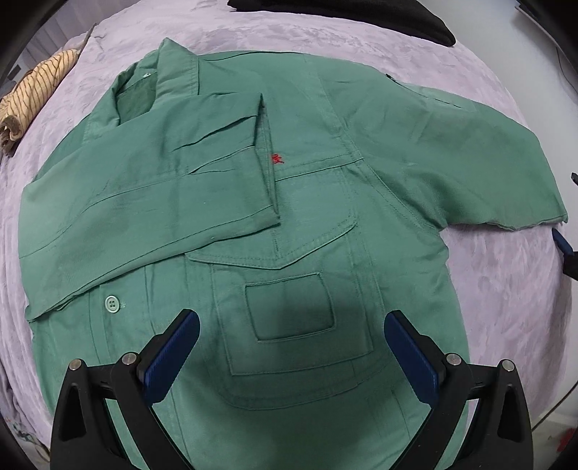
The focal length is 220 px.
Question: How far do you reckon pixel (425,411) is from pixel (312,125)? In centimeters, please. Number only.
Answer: 26.6

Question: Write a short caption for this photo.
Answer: Green shirt laid out beneath a gripper

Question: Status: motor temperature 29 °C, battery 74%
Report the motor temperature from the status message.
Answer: 29 °C

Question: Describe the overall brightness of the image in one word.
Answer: Bright

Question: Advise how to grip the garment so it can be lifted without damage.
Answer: Pinch a fabric fold gently

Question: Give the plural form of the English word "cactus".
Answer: Cacti or cactuses

